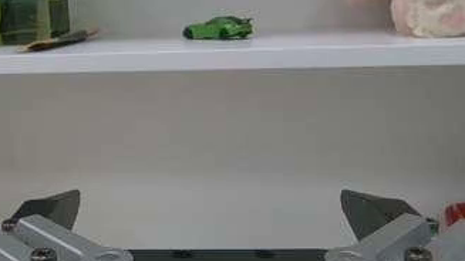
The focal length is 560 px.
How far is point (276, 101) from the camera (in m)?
0.752
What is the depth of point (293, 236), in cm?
77.4
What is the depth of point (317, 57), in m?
0.496
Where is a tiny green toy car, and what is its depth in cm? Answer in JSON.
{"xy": [223, 26], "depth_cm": 60.0}
